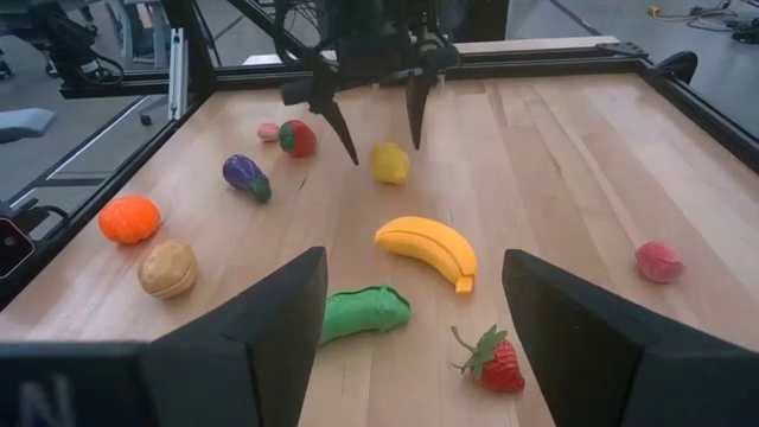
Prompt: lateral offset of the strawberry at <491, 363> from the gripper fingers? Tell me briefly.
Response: Should be 6.0 cm to the right.

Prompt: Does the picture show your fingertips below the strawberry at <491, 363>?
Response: No.

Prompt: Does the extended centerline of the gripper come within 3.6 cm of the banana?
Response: No.

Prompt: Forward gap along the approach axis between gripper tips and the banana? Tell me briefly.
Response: Still 20.2 cm.

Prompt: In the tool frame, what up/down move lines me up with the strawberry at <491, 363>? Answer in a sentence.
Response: Move 11.6 cm down.

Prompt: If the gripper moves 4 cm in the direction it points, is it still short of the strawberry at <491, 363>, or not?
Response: Yes.

